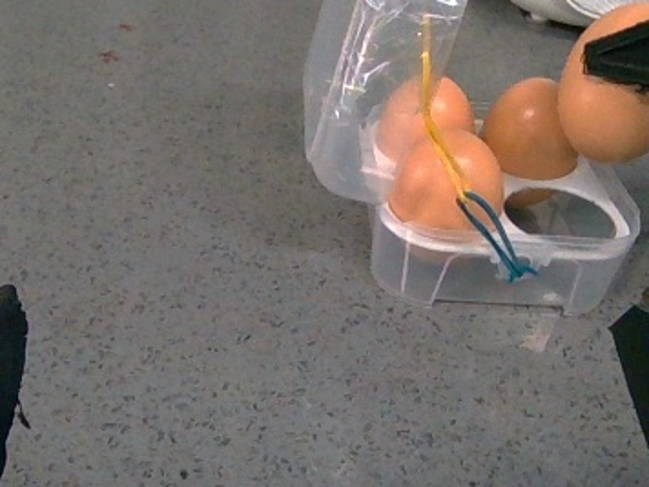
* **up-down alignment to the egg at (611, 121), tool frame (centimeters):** down: 4
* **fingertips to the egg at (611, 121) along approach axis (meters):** 0.14
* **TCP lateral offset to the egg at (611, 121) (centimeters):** right: 11
